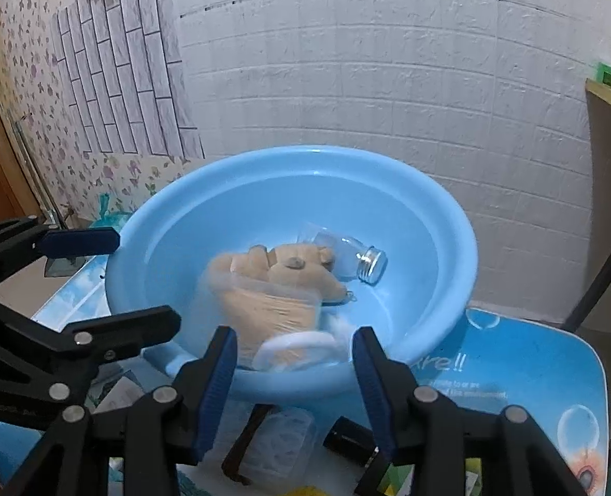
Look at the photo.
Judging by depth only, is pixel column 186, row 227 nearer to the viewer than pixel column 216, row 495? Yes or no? no
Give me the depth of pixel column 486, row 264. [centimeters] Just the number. 70.5
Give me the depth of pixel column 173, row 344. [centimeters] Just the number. 14.1
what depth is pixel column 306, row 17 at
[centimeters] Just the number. 50.1
